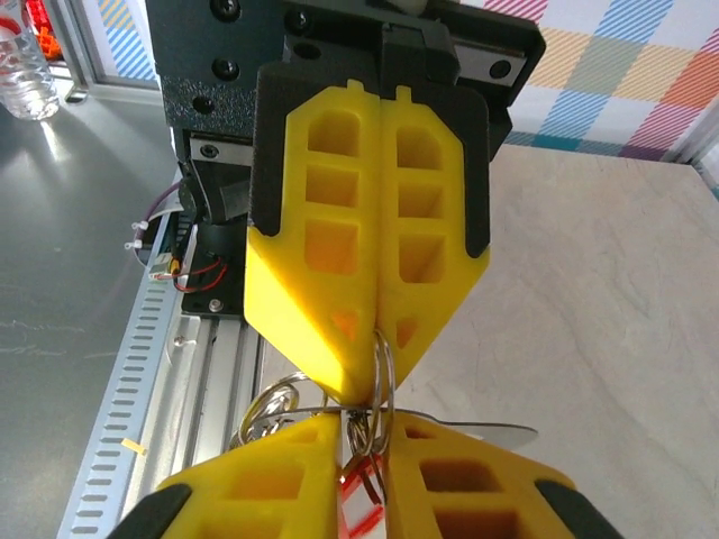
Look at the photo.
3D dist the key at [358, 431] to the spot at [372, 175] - 0.051 m
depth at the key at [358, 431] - 0.086 m
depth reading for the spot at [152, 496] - 0.062 m
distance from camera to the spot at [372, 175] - 0.089 m
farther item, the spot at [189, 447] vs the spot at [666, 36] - The spot at [666, 36]
